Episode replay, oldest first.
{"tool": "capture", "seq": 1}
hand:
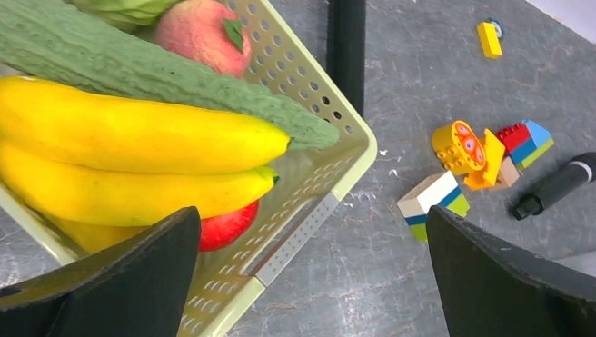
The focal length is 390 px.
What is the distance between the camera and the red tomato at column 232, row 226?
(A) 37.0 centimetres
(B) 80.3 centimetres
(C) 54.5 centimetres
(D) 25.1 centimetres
(D) 25.1 centimetres
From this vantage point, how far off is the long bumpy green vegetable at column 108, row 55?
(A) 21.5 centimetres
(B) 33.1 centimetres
(A) 21.5 centimetres
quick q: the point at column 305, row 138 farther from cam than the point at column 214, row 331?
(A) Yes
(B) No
(A) Yes
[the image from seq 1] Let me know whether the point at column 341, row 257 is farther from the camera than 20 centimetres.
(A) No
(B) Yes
(B) Yes
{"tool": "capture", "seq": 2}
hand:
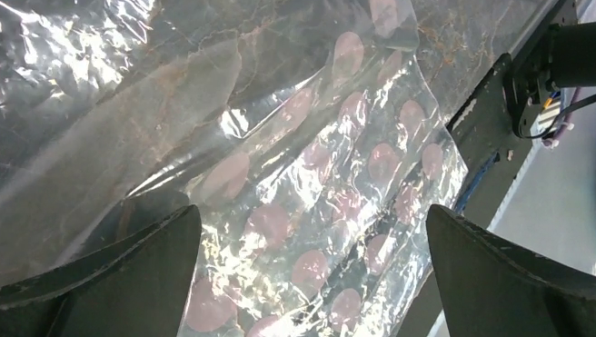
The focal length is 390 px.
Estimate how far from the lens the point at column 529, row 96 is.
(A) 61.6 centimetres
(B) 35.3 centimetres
(B) 35.3 centimetres
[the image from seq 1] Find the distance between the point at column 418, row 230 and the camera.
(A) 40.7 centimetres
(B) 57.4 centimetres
(A) 40.7 centimetres
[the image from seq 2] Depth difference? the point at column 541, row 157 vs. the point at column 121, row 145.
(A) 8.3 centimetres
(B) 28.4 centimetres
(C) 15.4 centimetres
(B) 28.4 centimetres
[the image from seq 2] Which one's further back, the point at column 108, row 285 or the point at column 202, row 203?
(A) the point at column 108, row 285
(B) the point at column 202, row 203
(B) the point at column 202, row 203
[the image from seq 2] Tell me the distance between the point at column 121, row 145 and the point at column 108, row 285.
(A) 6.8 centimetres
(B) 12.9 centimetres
(A) 6.8 centimetres
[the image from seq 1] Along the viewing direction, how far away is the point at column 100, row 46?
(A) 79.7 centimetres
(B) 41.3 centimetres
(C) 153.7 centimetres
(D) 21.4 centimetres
(D) 21.4 centimetres
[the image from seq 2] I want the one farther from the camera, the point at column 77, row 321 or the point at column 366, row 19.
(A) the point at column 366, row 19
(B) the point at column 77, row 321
(A) the point at column 366, row 19
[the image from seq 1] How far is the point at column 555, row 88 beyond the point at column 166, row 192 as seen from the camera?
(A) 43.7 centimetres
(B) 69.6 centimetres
(A) 43.7 centimetres
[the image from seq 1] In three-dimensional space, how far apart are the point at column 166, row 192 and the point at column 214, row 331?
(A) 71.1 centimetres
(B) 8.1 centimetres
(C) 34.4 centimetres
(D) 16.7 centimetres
(B) 8.1 centimetres
